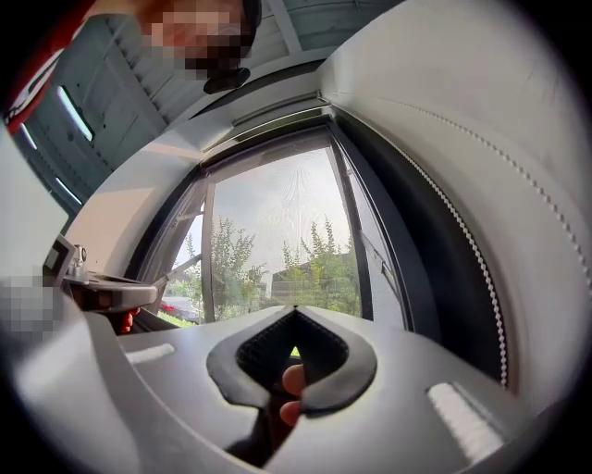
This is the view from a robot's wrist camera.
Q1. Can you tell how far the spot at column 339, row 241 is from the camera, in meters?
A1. 0.452 meters

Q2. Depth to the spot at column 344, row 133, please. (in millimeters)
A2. 358 millimeters

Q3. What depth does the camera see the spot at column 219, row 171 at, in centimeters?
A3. 64.6 centimeters

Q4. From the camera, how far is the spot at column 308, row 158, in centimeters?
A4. 56.9 centimeters

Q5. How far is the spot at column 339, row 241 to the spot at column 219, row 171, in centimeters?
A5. 67.8 centimeters

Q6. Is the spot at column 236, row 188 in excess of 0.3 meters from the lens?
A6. Yes

